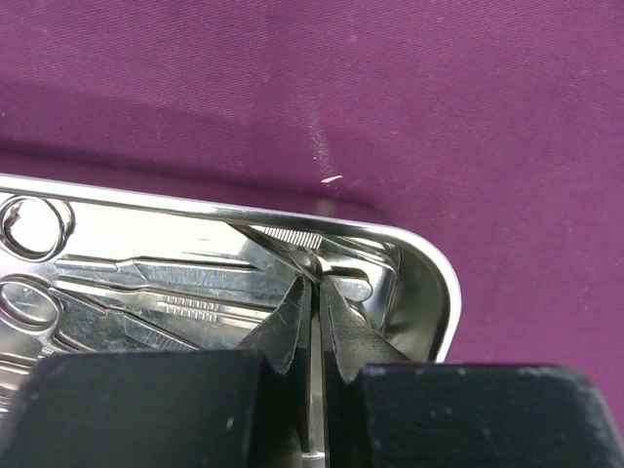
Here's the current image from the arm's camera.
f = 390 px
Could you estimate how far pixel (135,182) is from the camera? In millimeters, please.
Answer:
Close to 115 millimeters.
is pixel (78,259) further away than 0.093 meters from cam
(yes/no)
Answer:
Yes.
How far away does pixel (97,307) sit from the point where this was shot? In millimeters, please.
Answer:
Pixel (97,307) sits about 159 millimeters away.
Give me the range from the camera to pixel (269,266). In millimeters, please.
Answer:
About 153 millimeters from the camera.
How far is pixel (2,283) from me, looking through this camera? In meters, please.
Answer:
Approximately 0.154 meters.
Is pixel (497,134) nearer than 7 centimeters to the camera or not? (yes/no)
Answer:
No.
